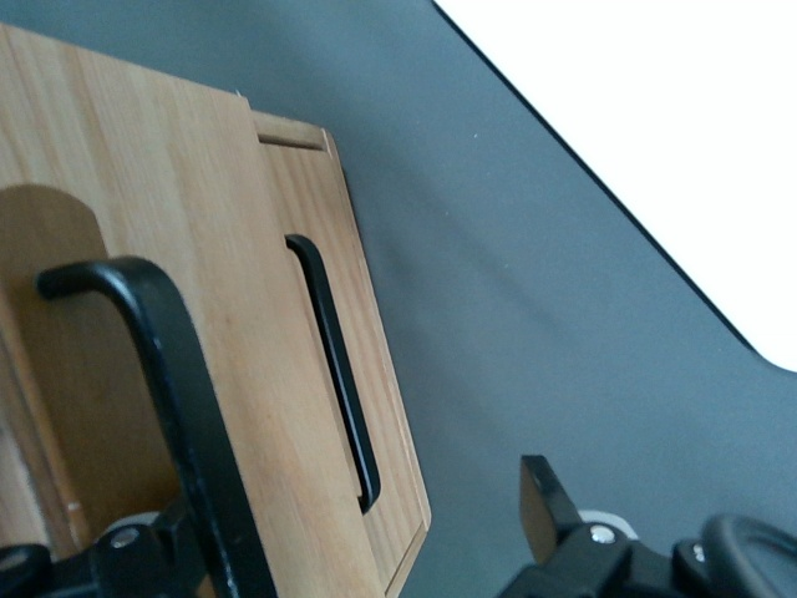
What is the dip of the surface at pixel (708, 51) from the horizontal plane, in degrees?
1
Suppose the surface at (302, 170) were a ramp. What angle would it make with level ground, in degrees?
89
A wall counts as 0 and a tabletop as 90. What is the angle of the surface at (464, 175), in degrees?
90
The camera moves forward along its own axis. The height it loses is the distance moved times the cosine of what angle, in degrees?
25
